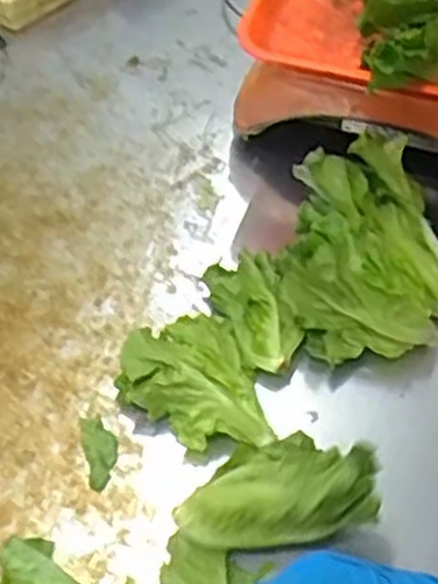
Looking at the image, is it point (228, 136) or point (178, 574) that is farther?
point (228, 136)

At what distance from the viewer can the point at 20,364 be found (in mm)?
600

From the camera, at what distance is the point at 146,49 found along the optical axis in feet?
2.554

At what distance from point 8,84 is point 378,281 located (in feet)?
1.296

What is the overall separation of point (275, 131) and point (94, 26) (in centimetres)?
21.7

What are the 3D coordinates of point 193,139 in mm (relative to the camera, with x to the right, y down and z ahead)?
(-21, -123, 720)

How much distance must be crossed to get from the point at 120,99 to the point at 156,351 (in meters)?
0.283

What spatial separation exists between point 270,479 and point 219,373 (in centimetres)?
9.0

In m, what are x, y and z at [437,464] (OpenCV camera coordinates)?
(0.142, 0.112, 0.555)

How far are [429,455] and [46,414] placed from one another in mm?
256

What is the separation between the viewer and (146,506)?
0.536 m

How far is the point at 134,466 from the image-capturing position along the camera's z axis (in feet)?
1.808

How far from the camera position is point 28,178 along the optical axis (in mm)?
704

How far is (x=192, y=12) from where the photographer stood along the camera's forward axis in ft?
2.642

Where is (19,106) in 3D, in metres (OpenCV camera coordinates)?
(-0.171, -0.157, 0.751)

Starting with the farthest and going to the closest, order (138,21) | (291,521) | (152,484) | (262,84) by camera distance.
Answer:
(138,21) > (262,84) > (152,484) > (291,521)

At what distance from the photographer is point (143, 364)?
551 millimetres

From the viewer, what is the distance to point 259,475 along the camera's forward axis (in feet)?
1.631

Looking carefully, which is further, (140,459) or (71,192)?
(71,192)

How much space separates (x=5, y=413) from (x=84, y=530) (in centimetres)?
10.5

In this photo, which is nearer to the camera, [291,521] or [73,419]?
[291,521]

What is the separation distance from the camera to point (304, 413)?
1.887 ft

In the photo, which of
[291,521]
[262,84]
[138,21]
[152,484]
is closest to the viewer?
[291,521]
